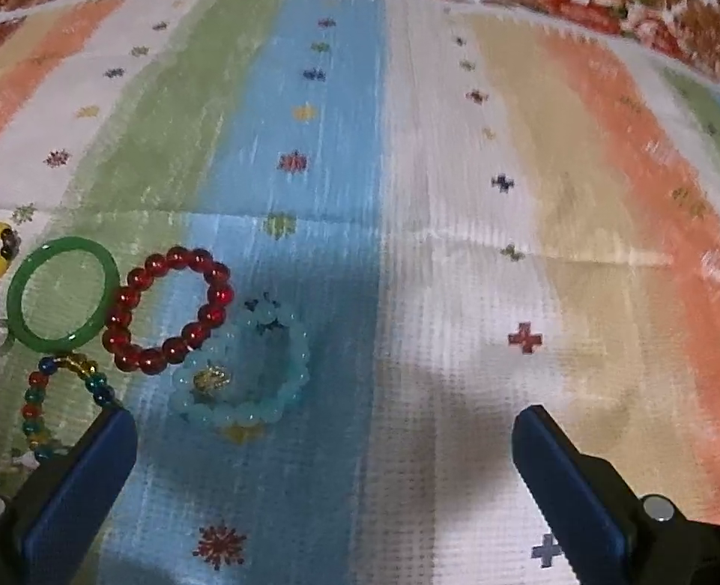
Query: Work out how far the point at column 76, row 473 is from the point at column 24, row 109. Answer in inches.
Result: 16.5 in.
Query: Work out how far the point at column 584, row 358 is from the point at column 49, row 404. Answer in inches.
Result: 11.3 in.
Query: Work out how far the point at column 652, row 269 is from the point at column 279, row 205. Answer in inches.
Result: 10.2 in.
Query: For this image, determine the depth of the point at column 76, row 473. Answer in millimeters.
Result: 72 mm.
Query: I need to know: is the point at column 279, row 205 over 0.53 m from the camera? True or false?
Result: False.
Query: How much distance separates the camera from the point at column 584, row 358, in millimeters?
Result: 233 mm.
